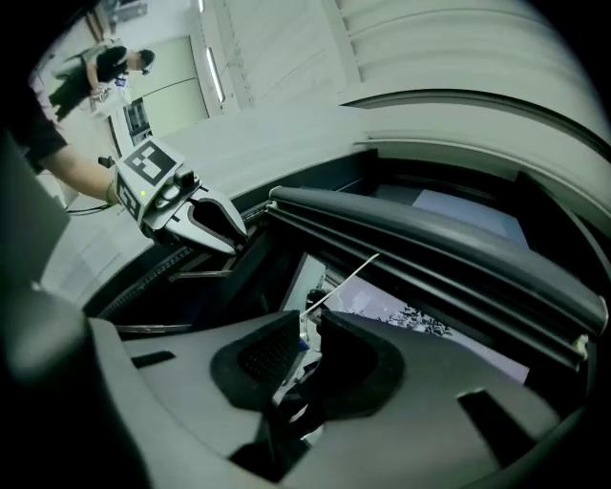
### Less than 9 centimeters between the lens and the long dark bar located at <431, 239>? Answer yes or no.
no

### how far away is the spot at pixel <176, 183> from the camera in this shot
14.7 centimeters

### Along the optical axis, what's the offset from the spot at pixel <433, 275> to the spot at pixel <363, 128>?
51.4 centimeters

